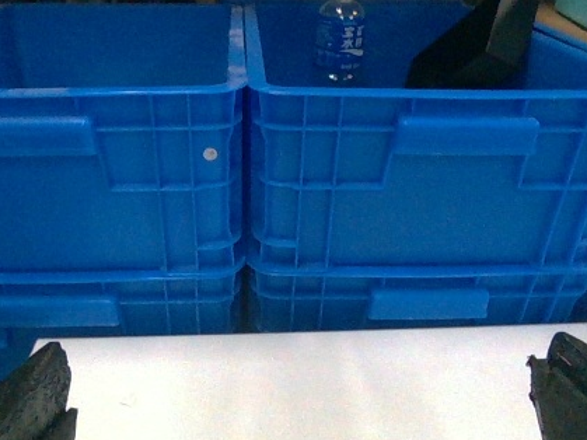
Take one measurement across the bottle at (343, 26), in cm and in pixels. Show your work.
True size ~ 5.5 cm
Endpoints: (319, 24), (364, 28)
Size in the image = sqrt((364 - 319)**2 + (28 - 24)**2) = 45 px
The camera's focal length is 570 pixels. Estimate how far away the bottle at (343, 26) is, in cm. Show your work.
Distance = focal length * true size / size in the image = 570 * 5.5 / 45 = 69.7 cm
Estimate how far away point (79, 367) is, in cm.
45.2
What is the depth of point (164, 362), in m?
0.459
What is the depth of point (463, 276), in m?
0.482
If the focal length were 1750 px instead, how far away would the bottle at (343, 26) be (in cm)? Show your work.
Distance = focal length * true size / size in the image = 1750 * 5.5 / 45 = 213.9 cm
